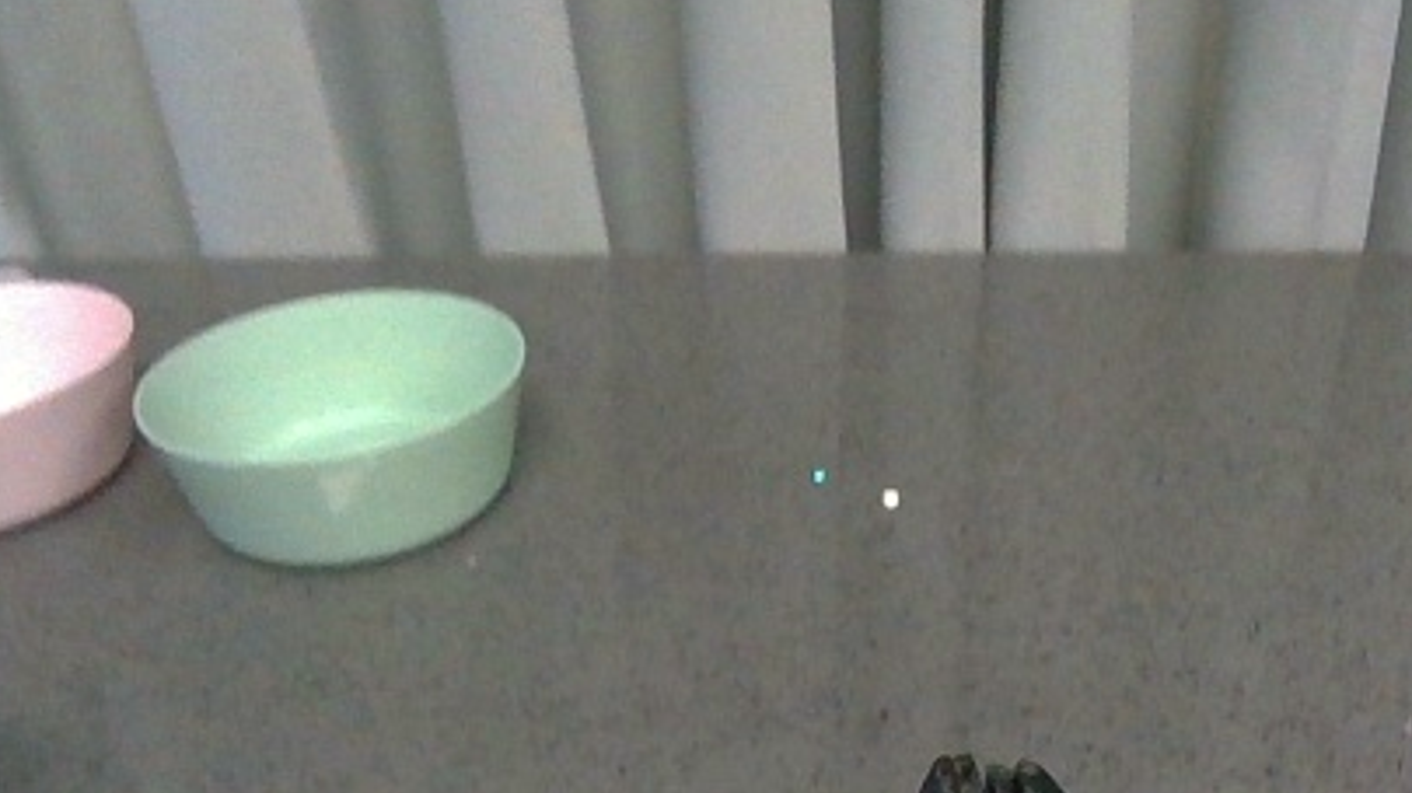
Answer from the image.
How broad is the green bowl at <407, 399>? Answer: approx. 4.4 in
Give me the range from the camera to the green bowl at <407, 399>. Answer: approx. 19.6 in
